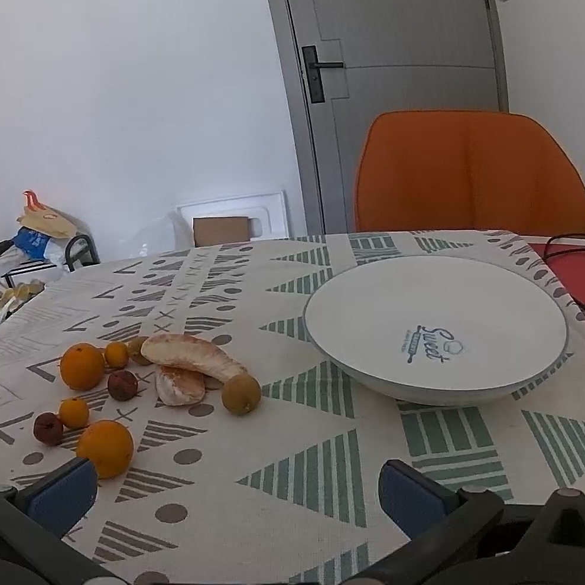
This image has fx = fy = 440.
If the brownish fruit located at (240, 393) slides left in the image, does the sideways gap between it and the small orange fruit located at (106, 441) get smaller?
yes
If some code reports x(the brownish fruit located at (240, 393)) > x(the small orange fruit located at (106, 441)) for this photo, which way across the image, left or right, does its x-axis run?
right
